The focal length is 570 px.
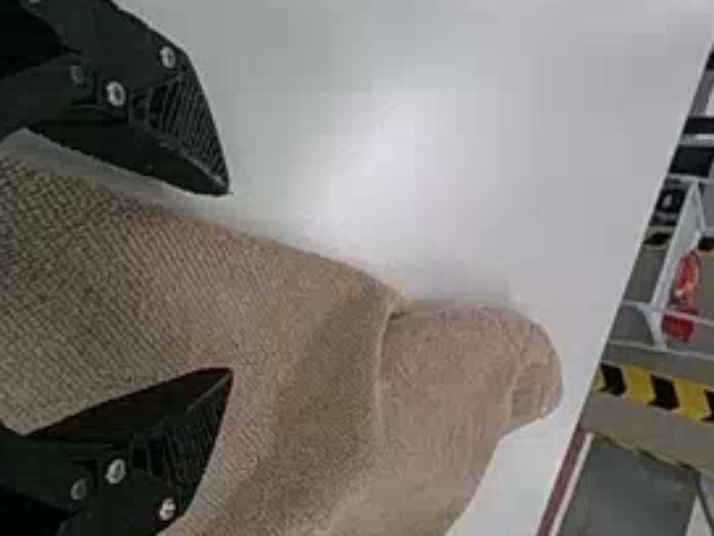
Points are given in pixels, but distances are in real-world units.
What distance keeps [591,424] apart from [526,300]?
2.415 metres

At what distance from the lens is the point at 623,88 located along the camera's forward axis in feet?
1.574

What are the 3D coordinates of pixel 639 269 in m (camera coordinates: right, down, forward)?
(1.145, 0.004, 2.185)

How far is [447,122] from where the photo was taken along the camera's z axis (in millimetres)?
324

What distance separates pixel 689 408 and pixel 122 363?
2084 mm

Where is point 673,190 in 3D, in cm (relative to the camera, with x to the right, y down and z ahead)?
(137.2, -33.9, 231.8)

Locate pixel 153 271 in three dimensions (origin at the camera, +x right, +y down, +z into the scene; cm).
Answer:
(-7.0, 0.2, 21.1)

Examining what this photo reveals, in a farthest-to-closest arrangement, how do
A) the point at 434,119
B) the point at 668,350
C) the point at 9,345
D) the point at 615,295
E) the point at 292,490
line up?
1. the point at 668,350
2. the point at 615,295
3. the point at 434,119
4. the point at 292,490
5. the point at 9,345

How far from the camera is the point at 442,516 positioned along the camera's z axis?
1.037 ft

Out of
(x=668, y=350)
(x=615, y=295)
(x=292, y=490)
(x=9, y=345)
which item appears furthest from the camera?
(x=668, y=350)

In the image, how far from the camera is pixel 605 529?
3.337 metres

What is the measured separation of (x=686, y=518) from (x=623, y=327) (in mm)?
4487

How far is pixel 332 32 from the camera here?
0.261 metres

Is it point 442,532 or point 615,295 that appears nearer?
point 442,532

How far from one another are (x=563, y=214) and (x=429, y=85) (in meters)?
0.182

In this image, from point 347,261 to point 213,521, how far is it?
0.128 metres

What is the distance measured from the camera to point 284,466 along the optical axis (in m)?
0.238

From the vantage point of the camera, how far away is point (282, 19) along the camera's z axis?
24.2 centimetres

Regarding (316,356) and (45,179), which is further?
(316,356)

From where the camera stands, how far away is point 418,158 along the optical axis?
1.023 ft

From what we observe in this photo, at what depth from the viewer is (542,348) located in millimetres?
347

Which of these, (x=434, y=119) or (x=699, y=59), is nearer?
(x=434, y=119)

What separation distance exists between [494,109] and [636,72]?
0.769ft
